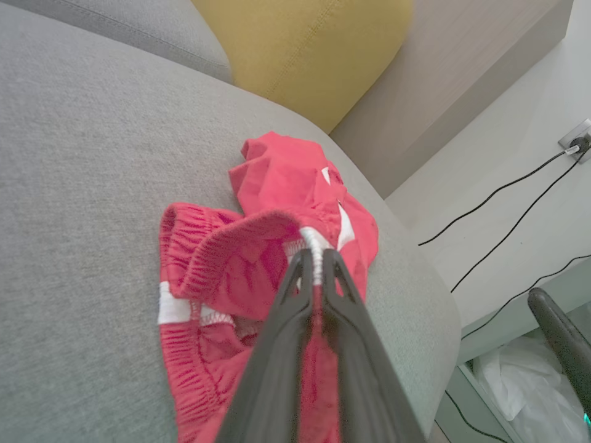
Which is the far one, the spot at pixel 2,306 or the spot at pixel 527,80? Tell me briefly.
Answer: The spot at pixel 527,80, it's more distant.
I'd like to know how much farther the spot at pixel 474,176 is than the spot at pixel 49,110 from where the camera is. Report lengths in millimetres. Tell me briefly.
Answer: 690 millimetres farther.
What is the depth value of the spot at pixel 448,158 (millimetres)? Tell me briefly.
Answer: Somewhere near 913 millimetres.
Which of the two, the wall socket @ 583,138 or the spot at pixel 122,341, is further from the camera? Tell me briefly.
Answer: The wall socket @ 583,138.
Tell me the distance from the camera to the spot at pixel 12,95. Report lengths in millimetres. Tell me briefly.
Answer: Approximately 181 millimetres.
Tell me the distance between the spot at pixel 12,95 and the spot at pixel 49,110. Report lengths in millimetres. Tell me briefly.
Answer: ~19 millimetres
